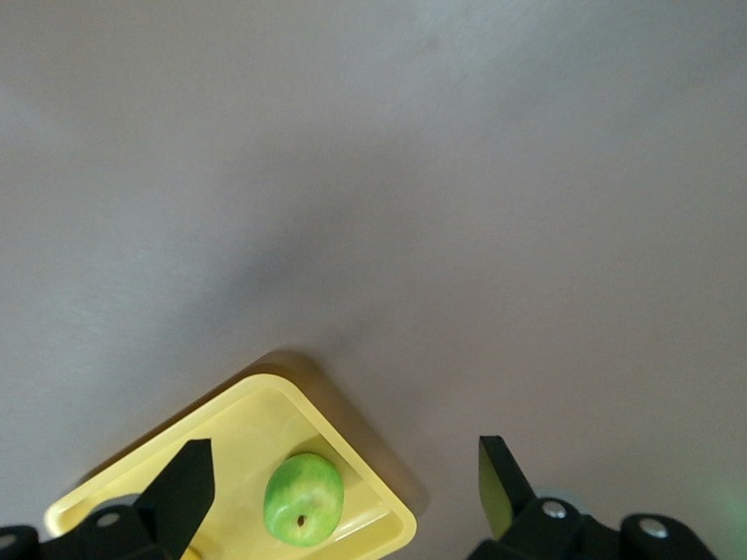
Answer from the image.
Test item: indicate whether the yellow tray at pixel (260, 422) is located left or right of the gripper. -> left
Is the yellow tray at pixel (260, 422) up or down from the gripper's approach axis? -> down
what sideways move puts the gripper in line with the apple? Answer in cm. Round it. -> left 6
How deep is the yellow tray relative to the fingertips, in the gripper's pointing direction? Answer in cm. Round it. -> 30
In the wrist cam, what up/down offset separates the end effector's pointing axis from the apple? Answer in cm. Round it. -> down 18
